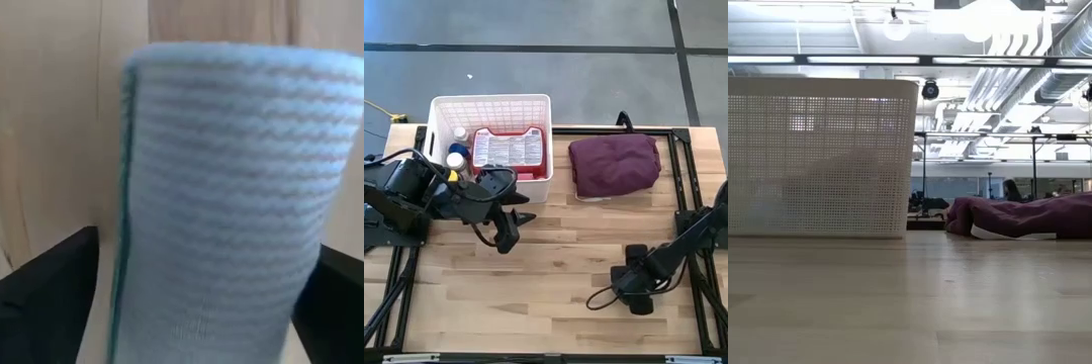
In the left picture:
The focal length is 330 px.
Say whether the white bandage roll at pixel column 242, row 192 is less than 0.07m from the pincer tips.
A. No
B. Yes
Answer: B. Yes
